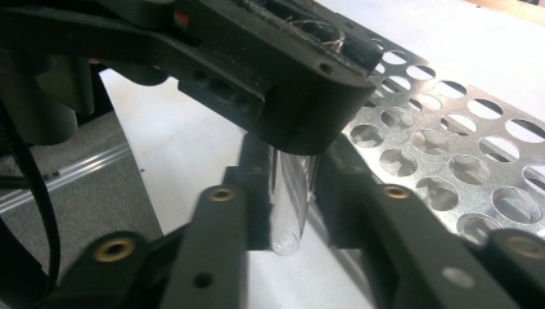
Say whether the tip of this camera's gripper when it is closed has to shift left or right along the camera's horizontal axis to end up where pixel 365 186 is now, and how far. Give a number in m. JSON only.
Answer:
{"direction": "right", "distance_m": 0.017}

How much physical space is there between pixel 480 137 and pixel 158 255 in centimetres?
16.7

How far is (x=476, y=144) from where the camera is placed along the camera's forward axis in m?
0.147

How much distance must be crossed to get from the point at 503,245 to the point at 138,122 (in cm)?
31.2

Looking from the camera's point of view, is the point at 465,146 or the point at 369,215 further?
the point at 465,146

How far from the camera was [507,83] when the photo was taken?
0.286 metres

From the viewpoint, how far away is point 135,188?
1075 millimetres

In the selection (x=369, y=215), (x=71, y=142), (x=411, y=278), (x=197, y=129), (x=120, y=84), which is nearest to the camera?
(x=411, y=278)

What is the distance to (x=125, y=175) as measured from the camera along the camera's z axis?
3.668ft

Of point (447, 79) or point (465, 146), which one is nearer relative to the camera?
point (465, 146)

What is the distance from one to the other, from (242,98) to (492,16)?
472 mm

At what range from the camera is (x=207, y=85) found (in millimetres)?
68

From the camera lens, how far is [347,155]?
0.084 meters

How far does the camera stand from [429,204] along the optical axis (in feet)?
0.426

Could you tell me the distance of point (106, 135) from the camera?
1.282m

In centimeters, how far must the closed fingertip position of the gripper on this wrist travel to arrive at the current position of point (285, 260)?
10.2

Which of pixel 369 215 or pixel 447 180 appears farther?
pixel 447 180

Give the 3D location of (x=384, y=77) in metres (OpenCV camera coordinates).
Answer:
(0.077, -0.052, 0.191)

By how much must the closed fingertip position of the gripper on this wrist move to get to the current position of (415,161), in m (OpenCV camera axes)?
(0.066, -0.003, 0.032)

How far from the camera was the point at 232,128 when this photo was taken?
0.918 ft

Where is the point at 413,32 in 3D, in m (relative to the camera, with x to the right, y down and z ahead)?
(0.186, -0.159, 0.365)

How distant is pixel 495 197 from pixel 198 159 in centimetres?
21.5

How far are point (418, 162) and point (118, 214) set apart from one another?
109.3 cm

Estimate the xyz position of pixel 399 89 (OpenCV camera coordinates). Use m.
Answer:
(0.083, -0.042, 0.182)

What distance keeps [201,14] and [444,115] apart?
0.500 ft

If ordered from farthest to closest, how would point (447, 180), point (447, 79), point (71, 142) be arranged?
point (71, 142)
point (447, 79)
point (447, 180)

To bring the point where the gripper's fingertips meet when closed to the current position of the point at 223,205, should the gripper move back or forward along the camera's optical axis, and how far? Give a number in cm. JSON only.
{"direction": "back", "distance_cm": 4.5}
